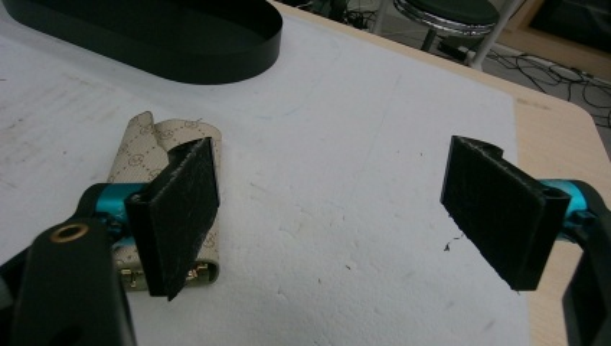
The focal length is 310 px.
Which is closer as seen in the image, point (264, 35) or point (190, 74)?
point (190, 74)

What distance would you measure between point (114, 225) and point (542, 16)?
2613 millimetres

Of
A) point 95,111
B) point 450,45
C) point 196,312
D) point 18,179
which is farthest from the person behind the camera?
point 450,45

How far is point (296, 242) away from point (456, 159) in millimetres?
111

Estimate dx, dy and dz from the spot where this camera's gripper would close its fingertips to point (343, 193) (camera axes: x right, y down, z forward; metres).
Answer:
(0.018, 0.008, 0.108)

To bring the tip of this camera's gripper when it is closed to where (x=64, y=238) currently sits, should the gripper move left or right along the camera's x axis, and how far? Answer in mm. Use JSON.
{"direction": "left", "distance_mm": 56}

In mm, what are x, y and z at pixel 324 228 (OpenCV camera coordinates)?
(13, 36, 199)

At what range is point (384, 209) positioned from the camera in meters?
0.22

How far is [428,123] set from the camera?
0.29m

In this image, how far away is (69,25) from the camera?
275 mm

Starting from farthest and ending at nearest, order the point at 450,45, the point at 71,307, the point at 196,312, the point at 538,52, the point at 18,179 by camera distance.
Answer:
the point at 538,52, the point at 450,45, the point at 18,179, the point at 196,312, the point at 71,307

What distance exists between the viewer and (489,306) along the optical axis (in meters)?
0.18

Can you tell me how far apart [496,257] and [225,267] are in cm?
13.3

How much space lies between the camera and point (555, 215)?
2.88 inches

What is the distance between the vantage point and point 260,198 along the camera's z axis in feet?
0.68

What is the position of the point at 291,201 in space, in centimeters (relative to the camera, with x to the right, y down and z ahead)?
(-0.9, 1.9, 21.0)

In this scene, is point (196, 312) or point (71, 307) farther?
point (196, 312)

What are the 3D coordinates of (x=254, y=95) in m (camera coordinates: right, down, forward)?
(-0.045, -0.068, 0.279)

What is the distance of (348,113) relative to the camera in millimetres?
284

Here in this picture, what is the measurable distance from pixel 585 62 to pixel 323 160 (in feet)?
8.41

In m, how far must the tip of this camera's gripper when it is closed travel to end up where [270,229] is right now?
0.09

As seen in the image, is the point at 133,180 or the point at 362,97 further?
the point at 362,97

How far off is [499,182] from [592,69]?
2.67 metres

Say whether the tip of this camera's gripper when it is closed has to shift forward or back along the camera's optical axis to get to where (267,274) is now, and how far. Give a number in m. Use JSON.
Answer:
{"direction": "forward", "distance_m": 0.061}

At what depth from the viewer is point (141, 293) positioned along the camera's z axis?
15.8cm

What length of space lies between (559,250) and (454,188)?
0.591 ft

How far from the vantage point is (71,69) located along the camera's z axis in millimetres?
265
